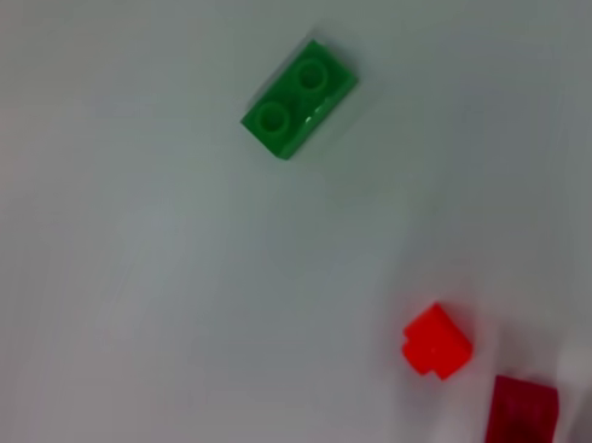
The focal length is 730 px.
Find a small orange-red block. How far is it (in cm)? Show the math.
Position in the image: (437, 341)
Endpoints: (413, 319), (456, 371)
Size in pixels = √((456 − 413)² + (371 − 319)²) = 67 px
Actual size ≈ 1.7 cm
Distance = focal length × actual size / size in pixels = 730 × 1.7 / 67 = 18.5 cm
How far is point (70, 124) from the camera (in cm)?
23.7
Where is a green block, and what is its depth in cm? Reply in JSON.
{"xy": [300, 99], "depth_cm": 21.3}
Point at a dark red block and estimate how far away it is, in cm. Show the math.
Position in the image: (523, 413)
Endpoints: (491, 408), (557, 419)
Size in pixels = √((557 − 491)² + (419 − 408)²) = 67 px
Actual size ≈ 1.7 cm
Distance = focal length × actual size / size in pixels = 730 × 1.7 / 67 = 18.5 cm
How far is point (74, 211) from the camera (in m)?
0.235
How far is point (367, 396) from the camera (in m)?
0.209
